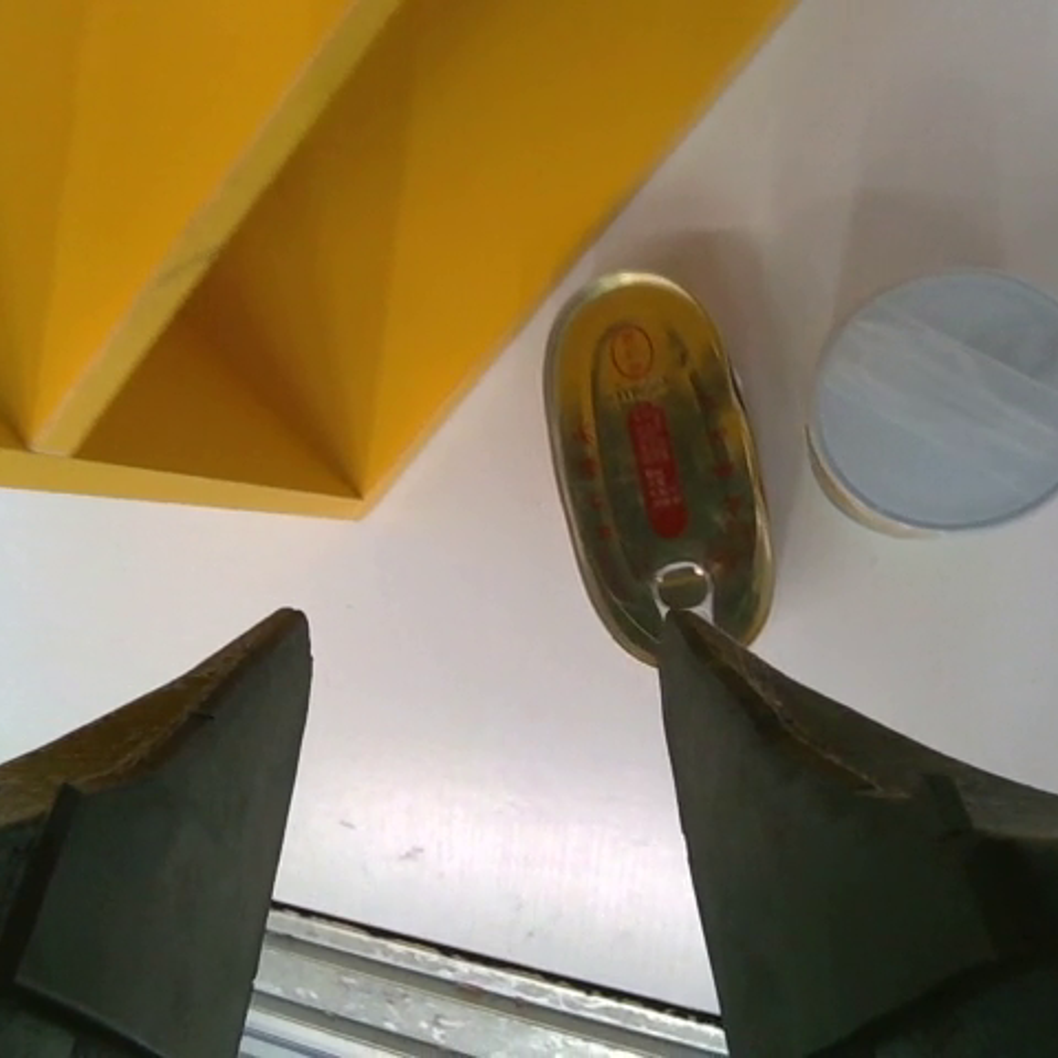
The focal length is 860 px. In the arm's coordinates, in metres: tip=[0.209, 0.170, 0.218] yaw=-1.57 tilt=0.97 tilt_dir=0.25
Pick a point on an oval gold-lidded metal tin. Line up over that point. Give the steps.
Oval gold-lidded metal tin: at (649, 428)
Going straight down, the gripper lands at: (642, 592)
Error right in the image ≈ 0.002 m
Error up in the image ≈ 0.059 m
Image right, in the arm's axes = (cos(yaw), sin(yaw)) = (cos(-1.57), sin(-1.57)) = (0.001, -1.000)
Image up, in the arm's axes = (-sin(yaw), cos(yaw)) = (1.000, 0.001)
Move = error right * image right + error up * image up = 0.002 * (0.001, -1.000) + 0.059 * (1.000, 0.001) = (0.059, -0.002) m
New position = tip + move = (0.209, 0.170) + (0.059, -0.002) = (0.268, 0.168) m
Length of the move = sqrt(0.059^2 + (-0.002)^2) = 0.059 m
Lined up to begin with (within 0.02 m)? 0.059 >= 0.02, so no
